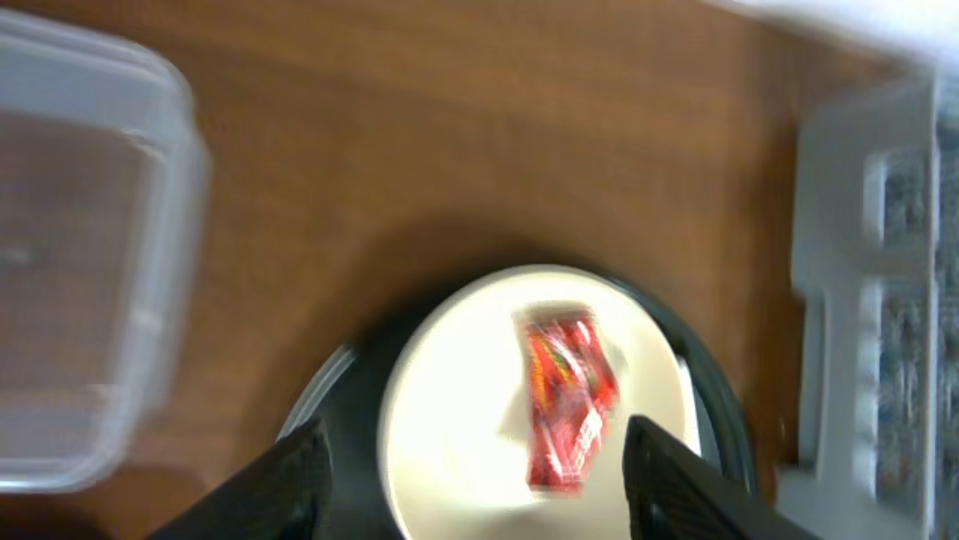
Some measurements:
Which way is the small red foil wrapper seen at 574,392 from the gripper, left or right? Right
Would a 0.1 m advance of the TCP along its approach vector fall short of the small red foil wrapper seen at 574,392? Yep
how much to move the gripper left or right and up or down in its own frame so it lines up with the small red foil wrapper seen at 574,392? 0.062 m to the right, 0.142 m down
